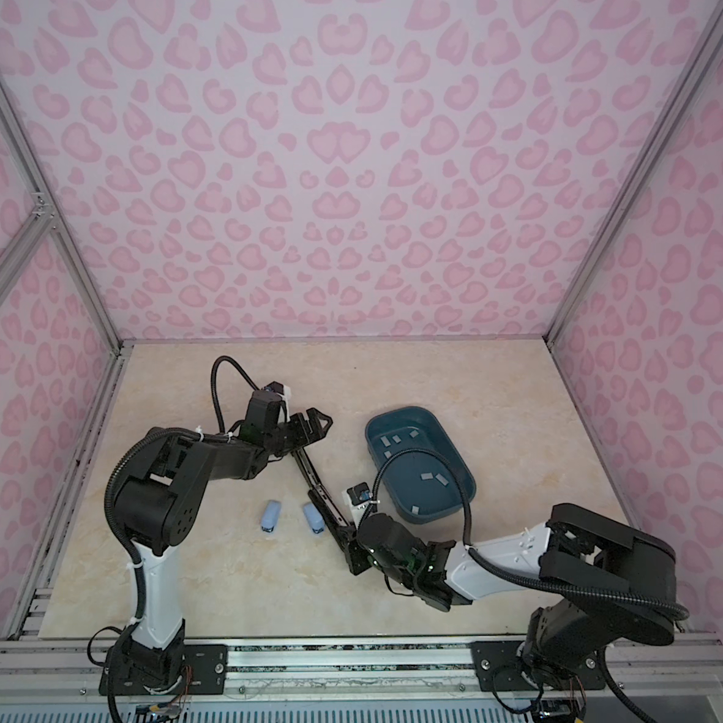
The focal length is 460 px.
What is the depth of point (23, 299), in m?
0.900
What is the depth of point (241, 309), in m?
1.191
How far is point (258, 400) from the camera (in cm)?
81.5
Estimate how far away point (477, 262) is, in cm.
109.0
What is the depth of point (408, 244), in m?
1.057
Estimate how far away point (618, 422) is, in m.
1.026
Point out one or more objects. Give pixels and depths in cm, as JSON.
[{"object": "teal plastic tray", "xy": [418, 483], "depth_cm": 96.0}]
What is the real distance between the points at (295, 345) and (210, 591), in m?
0.634
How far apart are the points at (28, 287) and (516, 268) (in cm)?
108.5
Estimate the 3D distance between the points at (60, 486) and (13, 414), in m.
0.221
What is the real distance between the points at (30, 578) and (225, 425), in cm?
50.0
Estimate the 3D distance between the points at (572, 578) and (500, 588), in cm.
14.4
